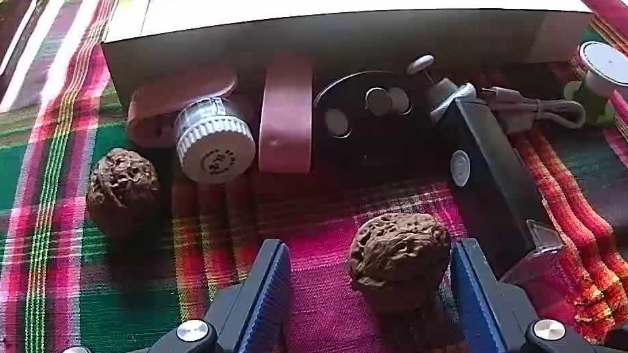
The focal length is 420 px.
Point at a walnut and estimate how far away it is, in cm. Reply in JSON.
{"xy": [398, 259], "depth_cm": 10.5}
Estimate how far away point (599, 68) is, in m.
0.172
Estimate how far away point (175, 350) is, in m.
0.066
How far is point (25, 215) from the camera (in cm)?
12.1
